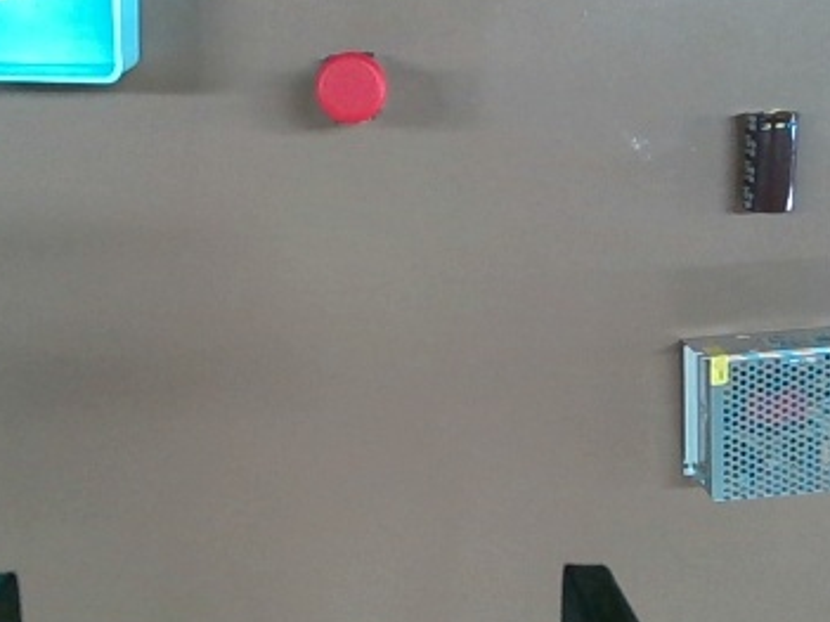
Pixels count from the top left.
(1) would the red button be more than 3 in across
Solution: no
